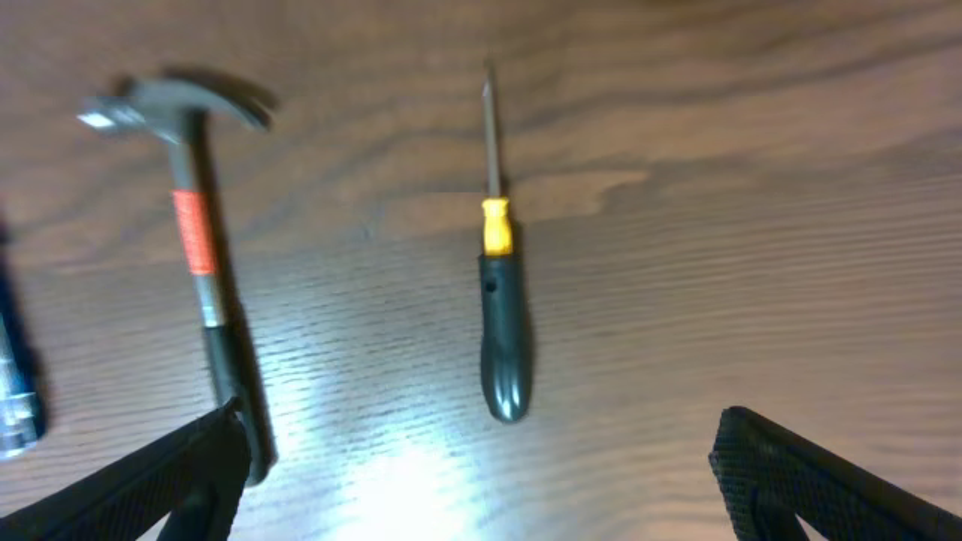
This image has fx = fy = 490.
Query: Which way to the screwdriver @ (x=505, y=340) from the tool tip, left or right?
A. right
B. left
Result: A
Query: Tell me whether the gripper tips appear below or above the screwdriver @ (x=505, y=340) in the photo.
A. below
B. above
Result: A
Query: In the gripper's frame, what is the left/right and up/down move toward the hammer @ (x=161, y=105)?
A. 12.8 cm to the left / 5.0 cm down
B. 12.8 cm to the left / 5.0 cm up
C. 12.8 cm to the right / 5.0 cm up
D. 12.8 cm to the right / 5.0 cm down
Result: B
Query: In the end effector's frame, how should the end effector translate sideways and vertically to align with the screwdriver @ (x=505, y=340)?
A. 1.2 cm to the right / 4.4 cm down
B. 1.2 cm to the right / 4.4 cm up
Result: A
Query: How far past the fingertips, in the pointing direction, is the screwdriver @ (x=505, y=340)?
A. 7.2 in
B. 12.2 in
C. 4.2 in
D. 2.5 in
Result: C
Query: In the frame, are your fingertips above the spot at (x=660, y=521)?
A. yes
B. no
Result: A
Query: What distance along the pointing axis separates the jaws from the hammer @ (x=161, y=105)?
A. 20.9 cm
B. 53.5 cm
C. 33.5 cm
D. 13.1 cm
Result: D
